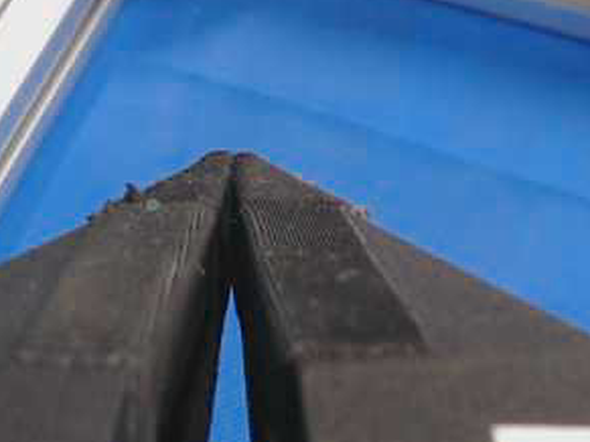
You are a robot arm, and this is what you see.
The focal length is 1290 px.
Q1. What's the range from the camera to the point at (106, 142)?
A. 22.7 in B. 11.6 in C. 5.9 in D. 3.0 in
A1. B

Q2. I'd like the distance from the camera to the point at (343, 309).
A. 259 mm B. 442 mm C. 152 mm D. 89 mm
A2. D

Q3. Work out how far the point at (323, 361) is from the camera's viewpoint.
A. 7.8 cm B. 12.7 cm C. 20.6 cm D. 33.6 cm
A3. A

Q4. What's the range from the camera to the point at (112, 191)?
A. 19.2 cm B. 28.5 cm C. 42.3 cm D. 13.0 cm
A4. B

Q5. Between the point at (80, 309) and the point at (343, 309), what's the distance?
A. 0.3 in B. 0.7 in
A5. B

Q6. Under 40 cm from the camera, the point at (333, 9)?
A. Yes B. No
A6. A

